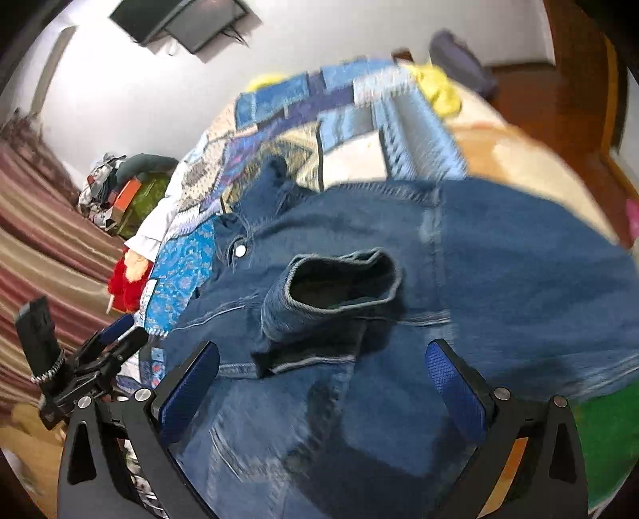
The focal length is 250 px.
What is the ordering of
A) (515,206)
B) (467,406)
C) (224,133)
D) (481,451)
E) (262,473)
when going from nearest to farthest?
1. (481,451)
2. (467,406)
3. (262,473)
4. (515,206)
5. (224,133)

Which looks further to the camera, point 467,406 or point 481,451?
point 467,406

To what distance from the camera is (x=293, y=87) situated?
0.57 metres

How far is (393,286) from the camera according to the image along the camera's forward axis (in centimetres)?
17.9

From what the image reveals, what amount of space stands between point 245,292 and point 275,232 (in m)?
0.09

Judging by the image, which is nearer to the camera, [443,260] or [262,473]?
[262,473]

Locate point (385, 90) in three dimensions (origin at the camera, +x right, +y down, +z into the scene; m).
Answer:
(0.114, -0.320, 0.344)

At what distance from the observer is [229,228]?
395 mm

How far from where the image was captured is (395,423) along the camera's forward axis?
0.12 metres

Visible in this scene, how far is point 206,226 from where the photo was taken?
1.622ft

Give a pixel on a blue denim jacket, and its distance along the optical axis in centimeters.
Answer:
(499, 255), 14.2 centimeters

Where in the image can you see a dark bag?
(459, 55)

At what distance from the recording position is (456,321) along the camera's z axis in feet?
0.49

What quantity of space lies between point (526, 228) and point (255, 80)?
5.209 ft

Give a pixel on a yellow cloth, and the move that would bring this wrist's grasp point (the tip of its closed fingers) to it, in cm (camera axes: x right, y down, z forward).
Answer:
(439,92), offset (19.9, -33.8, 17.3)

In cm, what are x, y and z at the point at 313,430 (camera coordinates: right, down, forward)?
(-0.6, 10.4, 13.4)

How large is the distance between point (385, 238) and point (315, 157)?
0.650 ft

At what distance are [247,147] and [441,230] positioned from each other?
1.977ft

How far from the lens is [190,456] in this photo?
6.32 inches

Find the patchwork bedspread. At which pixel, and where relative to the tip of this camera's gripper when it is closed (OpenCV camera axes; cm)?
(359,104), offset (6.5, -33.0, 23.3)

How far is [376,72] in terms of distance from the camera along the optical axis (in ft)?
1.32
